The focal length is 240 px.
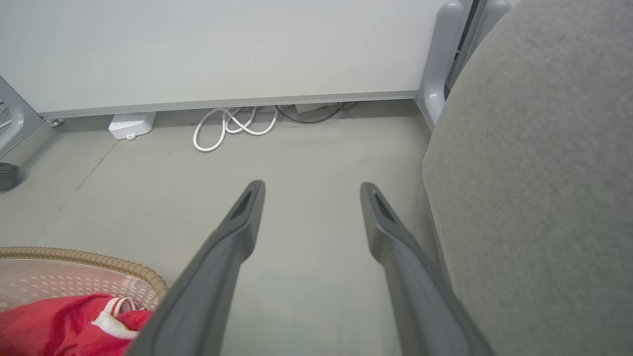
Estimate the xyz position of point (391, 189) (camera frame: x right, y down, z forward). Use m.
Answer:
(0.141, 0.023, 0.444)

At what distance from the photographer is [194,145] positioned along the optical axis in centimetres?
54.8

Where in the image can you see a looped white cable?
(232, 129)

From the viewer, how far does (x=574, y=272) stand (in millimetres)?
102

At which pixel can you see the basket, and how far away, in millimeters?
(99, 259), 224 millimeters

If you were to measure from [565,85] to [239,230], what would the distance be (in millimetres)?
172

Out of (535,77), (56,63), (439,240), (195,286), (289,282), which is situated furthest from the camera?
(56,63)

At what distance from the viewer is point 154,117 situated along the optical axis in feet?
2.09

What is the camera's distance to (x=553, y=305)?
110mm

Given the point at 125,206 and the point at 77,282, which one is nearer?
the point at 77,282

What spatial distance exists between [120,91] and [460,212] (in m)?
0.67

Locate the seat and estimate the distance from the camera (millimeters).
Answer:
(544, 173), 123 millimeters

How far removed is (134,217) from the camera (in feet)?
1.44

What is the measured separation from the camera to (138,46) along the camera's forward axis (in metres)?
0.44

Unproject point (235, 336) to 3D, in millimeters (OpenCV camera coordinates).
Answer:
(-103, 208, 308)

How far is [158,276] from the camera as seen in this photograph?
8.38 inches

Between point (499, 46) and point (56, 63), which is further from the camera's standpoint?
point (56, 63)

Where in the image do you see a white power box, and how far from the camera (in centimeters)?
(131,125), 58.1 centimeters

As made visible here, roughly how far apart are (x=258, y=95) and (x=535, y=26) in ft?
1.52

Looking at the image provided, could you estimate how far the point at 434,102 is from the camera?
0.48 m

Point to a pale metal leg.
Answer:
(437,49)

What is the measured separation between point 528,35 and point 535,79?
0.04 m
